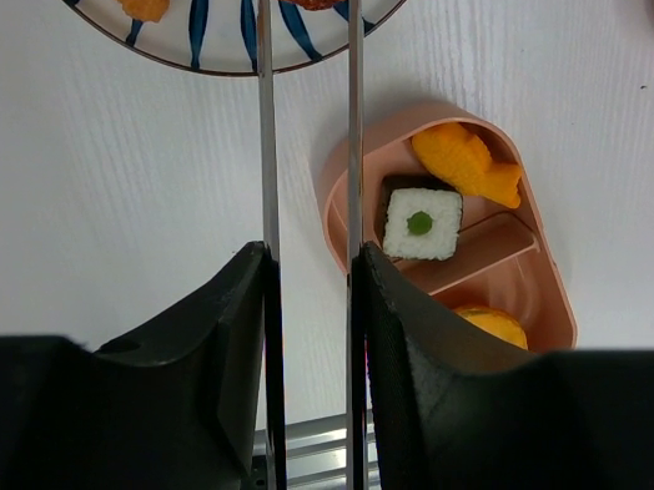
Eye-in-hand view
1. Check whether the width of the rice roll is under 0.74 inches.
No
